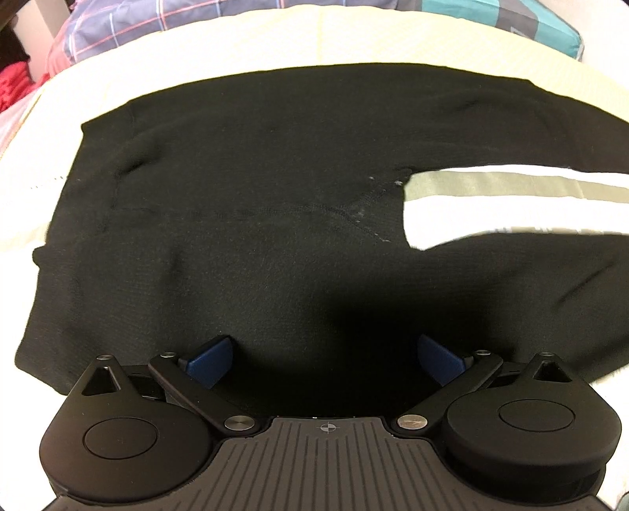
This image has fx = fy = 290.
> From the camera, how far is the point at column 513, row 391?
~6.2 cm.
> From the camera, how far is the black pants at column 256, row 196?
~17.4 cm.
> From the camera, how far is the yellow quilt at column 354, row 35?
~24.8 cm.
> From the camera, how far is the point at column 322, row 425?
~6.2 cm.
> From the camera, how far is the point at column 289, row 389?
~14.0 cm.
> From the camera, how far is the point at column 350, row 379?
~14.1 cm.
